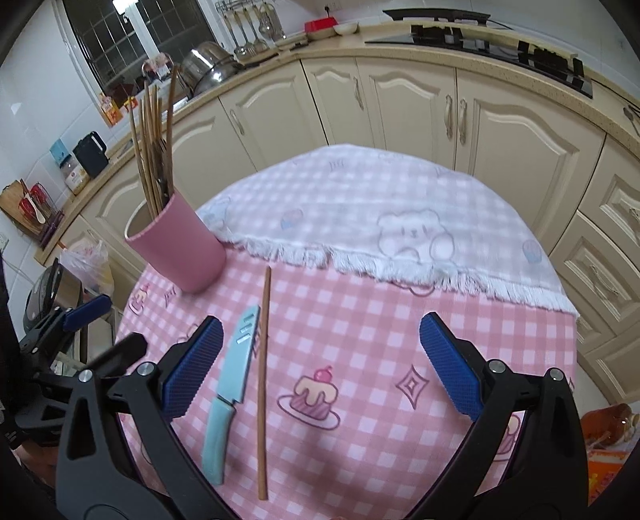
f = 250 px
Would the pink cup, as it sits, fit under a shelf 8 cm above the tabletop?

no

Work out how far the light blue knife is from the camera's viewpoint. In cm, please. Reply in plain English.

It's 18 cm away.

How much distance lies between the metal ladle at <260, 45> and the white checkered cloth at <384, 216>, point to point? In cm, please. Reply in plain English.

166 cm

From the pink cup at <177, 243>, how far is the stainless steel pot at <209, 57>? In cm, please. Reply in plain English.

Roughly 125 cm.

